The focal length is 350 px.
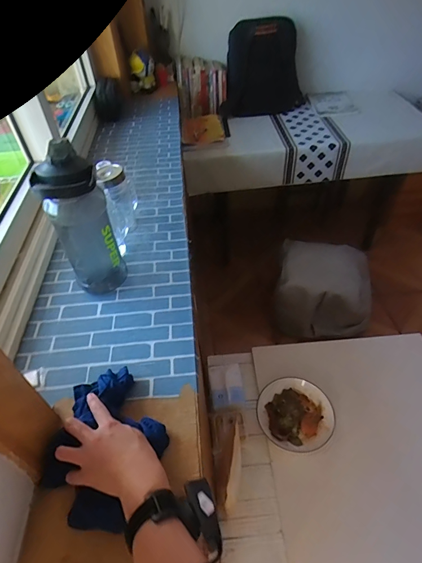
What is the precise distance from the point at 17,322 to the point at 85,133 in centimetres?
75.3

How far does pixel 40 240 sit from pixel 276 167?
1.08 meters

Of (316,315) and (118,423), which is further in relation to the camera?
(316,315)

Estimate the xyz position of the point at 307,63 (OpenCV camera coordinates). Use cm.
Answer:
(46.5, -104.8, 167.8)

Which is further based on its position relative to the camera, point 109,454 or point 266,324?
point 266,324

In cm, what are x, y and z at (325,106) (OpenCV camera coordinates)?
(53.7, -82.0, 164.1)

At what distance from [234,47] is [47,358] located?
4.877 ft

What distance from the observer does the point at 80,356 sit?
63.7cm

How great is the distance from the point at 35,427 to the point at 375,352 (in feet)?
3.16

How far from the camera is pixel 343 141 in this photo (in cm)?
146.4

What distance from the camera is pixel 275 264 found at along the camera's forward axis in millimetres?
1905

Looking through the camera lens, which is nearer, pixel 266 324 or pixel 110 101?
pixel 110 101

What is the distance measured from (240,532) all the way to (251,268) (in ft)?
4.54

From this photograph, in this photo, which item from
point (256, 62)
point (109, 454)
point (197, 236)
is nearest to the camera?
point (109, 454)

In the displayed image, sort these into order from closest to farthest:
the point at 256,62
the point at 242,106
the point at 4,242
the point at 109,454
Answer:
the point at 109,454
the point at 4,242
the point at 256,62
the point at 242,106

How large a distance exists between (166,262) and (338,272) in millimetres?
1023

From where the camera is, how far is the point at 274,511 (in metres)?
0.82

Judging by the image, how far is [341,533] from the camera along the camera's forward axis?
2.709ft

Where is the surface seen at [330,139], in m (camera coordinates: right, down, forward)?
(0.505, -0.598, 1.471)

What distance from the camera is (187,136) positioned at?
1.55 m

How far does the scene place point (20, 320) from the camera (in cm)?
70.9

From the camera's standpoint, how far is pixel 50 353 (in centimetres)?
64.4

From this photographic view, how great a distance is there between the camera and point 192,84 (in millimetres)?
1579
